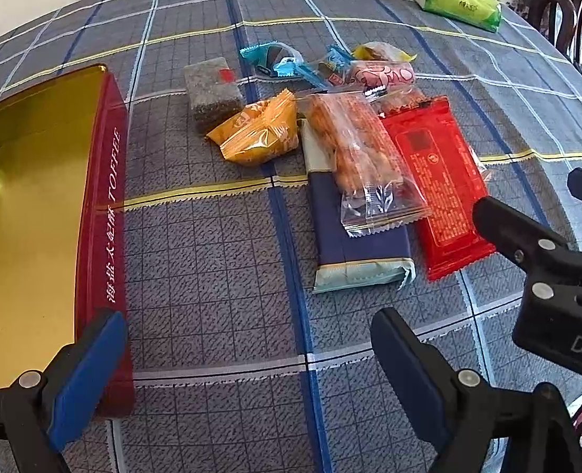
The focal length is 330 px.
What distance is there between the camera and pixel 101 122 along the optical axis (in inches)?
6.48

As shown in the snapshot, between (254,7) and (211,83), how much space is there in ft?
0.675

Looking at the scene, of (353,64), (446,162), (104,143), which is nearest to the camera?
(104,143)

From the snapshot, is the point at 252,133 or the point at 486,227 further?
the point at 252,133

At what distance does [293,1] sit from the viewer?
1.109 ft

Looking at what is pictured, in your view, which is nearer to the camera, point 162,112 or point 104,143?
point 104,143

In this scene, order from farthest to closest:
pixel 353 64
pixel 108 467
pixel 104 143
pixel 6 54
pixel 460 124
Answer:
pixel 6 54, pixel 460 124, pixel 353 64, pixel 104 143, pixel 108 467

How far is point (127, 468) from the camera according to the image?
119 mm

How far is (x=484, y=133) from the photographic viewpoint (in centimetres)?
24.1

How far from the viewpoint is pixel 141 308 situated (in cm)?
16.0

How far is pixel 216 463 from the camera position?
12.7 centimetres

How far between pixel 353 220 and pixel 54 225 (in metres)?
0.193

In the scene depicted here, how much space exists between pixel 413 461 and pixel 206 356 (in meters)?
0.123

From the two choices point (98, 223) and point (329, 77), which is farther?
point (329, 77)

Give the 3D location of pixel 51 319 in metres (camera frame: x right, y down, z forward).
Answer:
(-0.140, 0.052, 0.150)

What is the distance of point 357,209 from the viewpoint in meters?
0.167

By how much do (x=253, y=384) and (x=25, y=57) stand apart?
50.2cm

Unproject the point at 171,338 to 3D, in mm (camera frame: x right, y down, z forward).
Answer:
(-61, 54, 155)

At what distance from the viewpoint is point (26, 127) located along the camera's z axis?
0.674 feet

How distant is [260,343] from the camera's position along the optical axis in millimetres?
158

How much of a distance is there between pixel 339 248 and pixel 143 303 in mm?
110

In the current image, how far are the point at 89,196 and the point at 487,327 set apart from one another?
231mm

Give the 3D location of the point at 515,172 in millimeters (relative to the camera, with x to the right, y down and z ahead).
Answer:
(193, -50, 223)
